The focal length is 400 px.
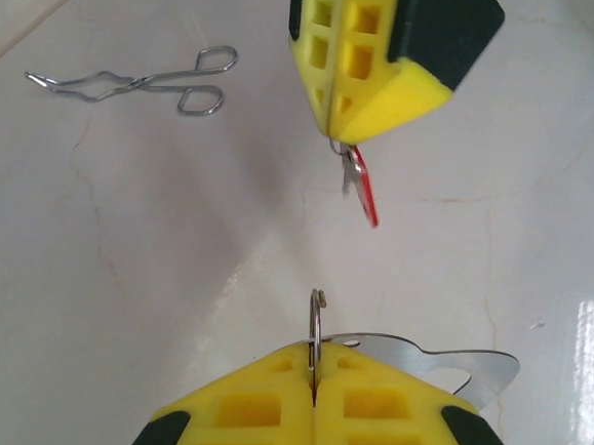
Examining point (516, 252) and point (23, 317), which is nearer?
point (516, 252)

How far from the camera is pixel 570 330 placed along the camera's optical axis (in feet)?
0.74

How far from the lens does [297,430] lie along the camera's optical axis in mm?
61

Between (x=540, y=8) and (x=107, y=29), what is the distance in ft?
1.68

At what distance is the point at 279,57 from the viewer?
0.42m

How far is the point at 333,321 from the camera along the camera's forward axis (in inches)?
10.04

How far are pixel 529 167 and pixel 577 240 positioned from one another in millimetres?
65

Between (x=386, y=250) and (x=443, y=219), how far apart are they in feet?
0.15

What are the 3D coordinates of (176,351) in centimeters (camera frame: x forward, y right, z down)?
(26.4, -7.8, 8.3)

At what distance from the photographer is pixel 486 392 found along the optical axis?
21.4 centimetres

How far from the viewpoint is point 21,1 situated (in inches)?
22.74

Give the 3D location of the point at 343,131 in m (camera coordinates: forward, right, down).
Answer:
(0.135, 0.016, -0.030)

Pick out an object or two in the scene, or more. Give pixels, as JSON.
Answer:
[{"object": "red-tagged key", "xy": [362, 187]}, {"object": "keyring", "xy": [315, 325]}]

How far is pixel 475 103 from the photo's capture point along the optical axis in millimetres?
337

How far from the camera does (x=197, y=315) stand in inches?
10.83

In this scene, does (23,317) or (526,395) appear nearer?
(526,395)

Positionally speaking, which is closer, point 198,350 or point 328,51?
point 328,51

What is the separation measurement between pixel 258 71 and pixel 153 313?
26.4 centimetres
